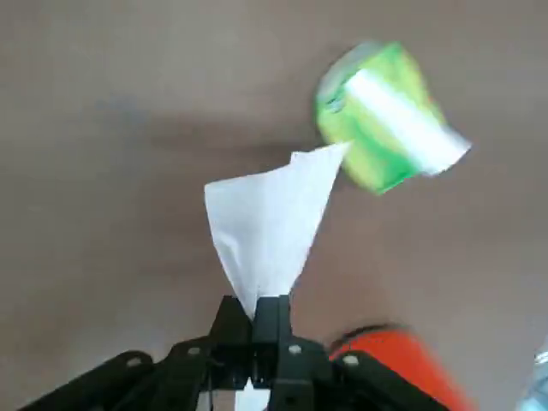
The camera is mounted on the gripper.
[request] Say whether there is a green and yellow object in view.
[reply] Yes, there is.
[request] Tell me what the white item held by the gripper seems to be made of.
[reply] It seems to be made of thin paper, like a tissue or napkin.
[request] How far does the spot at pixel (406, 245) lie from the point of view of this shot? Measure in millimetres.
[reply] ~450 millimeters
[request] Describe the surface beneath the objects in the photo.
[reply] It is a plain, smooth, brownish surface that looks slightly blurry.
